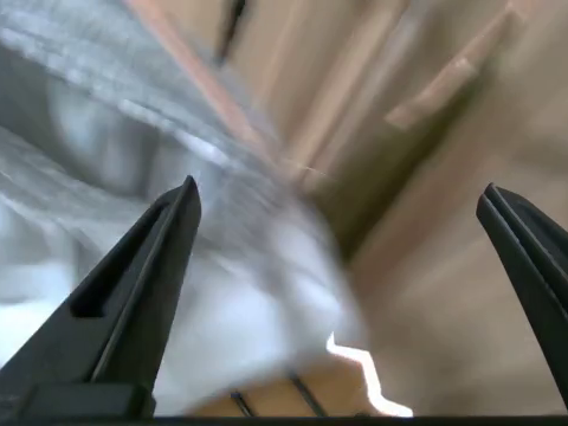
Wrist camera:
[request] Is it the spot at (301, 157) or the spot at (432, 146) that's closer to the camera?
A: the spot at (301, 157)
B: the spot at (432, 146)
[reply] B
[request] How far does the camera sit from the spot at (249, 78)?
A: 6.2 inches
B: 20.0 inches
C: 35.9 inches
D: 11.2 inches
[reply] C
[request] distance camera the spot at (347, 167)
A: 34.0 inches
B: 154.8 inches
C: 72.5 inches
D: 15.9 inches
[reply] A
